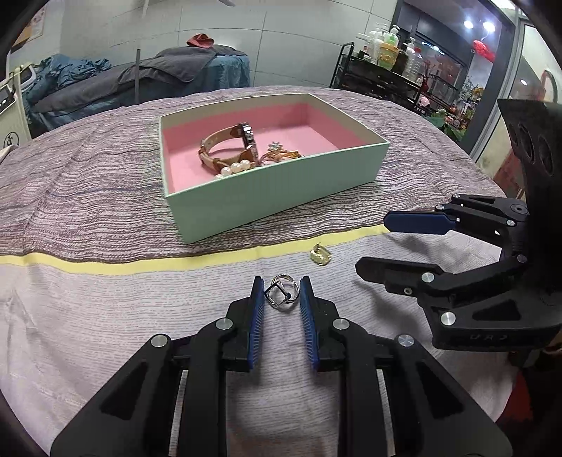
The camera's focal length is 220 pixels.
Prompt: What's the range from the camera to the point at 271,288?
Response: Relative to the camera, the point at 271,288 sits at a depth of 12.9 cm.

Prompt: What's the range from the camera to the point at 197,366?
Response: The distance from the camera to the point at 197,366 is 5.3 cm.

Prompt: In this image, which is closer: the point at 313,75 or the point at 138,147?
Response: The point at 313,75 and the point at 138,147 differ in depth, and the closer of them is the point at 138,147.

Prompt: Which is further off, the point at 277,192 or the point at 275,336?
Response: Depth comparison of the point at 277,192 and the point at 275,336: the farther is the point at 277,192.

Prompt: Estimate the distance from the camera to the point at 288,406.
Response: From the viewpoint of this photo, the point at 288,406 is 8.3 cm away.

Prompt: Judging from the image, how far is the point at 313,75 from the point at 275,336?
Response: From the point at 313,75 to the point at 275,336 it is 142.0 cm.

